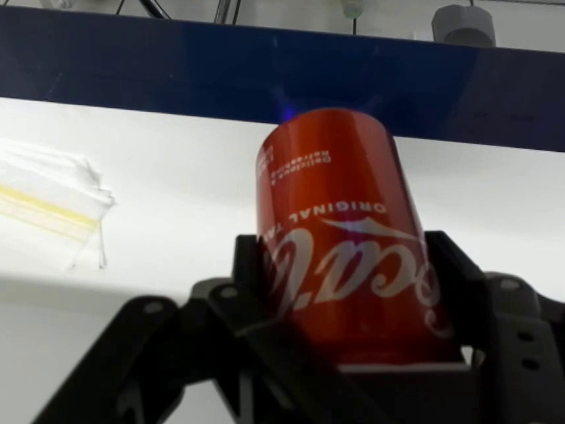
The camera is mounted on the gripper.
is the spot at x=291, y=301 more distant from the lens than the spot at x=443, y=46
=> No.
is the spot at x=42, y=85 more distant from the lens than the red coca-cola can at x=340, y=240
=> Yes.
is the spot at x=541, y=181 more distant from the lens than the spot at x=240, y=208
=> No.
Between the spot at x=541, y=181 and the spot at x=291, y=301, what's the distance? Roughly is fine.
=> approx 18 cm
